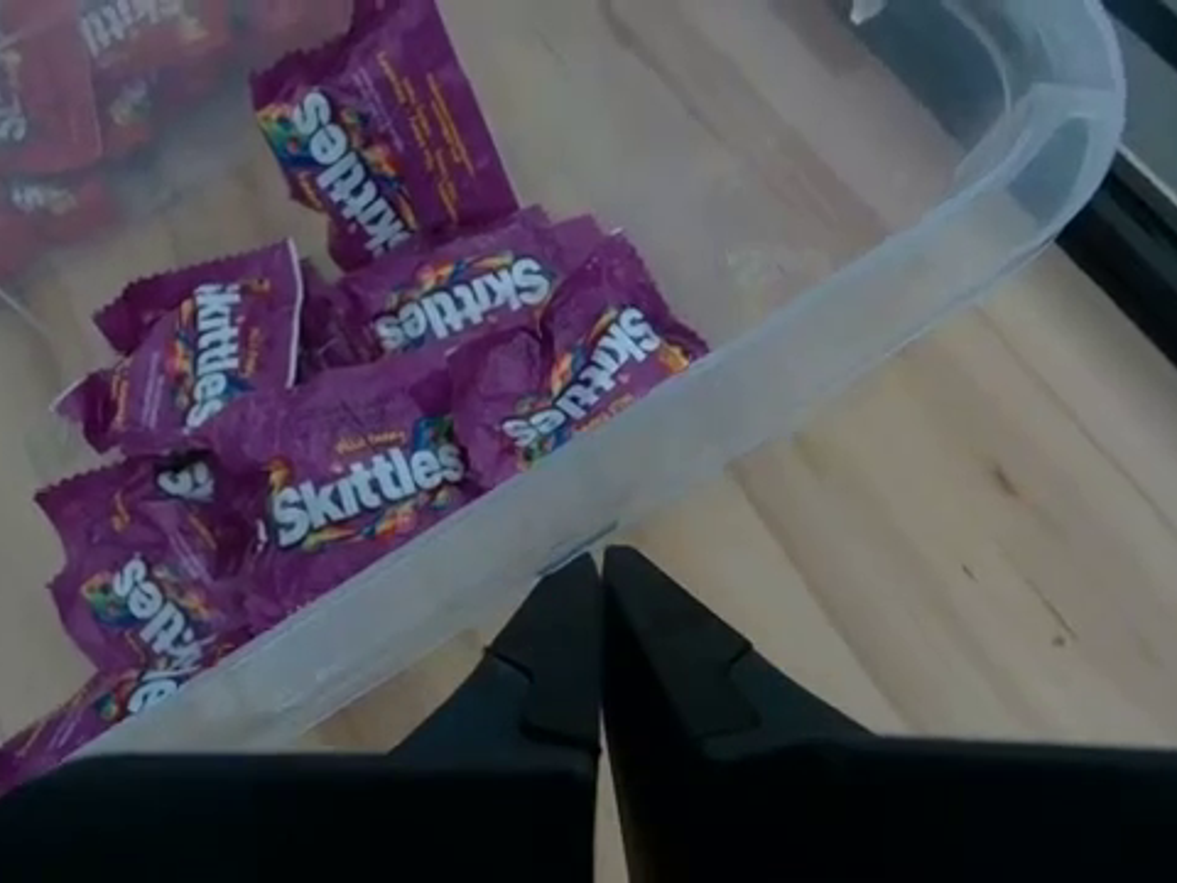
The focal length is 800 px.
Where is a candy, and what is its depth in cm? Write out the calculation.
Location: (371, 114)
Edges: (286, 172), (471, 92)
Size in the image = √((471 − 286)² + (172 − 92)²) = 202 px
Real size ≈ 5.8 cm
Depth = focal length × real size ÷ size in the image = 800 × 5.8 ÷ 202 = 23.0 cm
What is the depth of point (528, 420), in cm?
21.7
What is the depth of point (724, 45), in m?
0.289
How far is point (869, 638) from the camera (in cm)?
22.4
